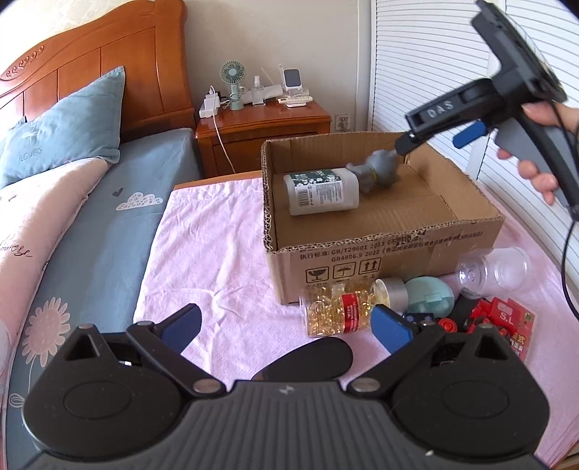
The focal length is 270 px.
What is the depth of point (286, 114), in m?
0.883
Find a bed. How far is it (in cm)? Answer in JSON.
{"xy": [91, 224], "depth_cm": 52.5}
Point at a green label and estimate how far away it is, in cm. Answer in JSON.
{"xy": [322, 193], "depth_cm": 30.0}
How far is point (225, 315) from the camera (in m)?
0.253
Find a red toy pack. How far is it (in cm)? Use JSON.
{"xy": [507, 322], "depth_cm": 17.2}
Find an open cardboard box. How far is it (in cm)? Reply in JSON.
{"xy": [391, 253], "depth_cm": 22.2}
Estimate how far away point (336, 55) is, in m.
1.035
